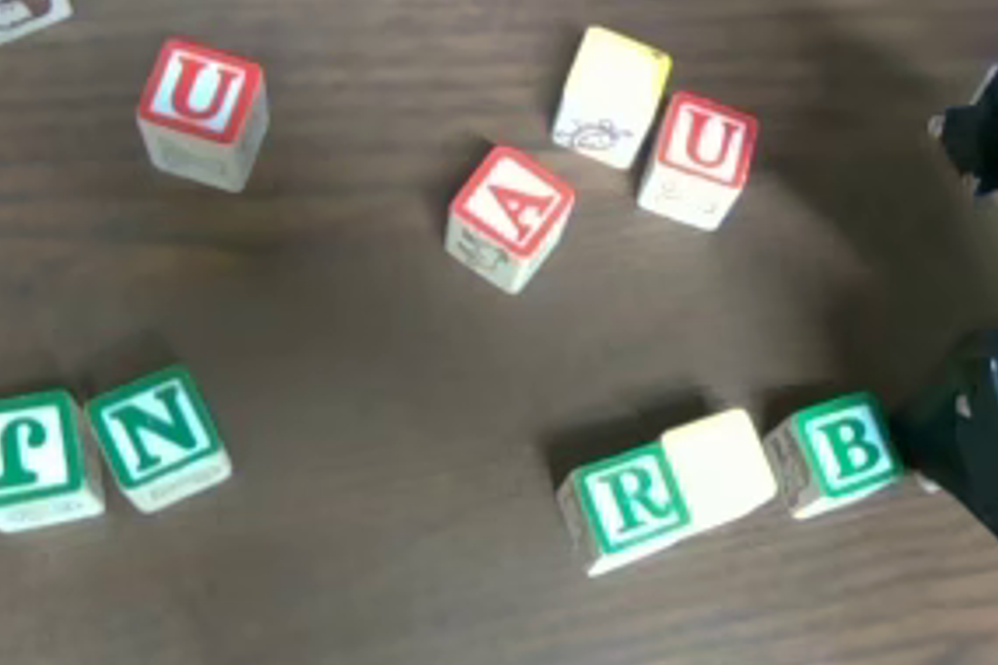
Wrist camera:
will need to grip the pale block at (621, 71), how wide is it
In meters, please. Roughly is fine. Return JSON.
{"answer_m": 0.03}
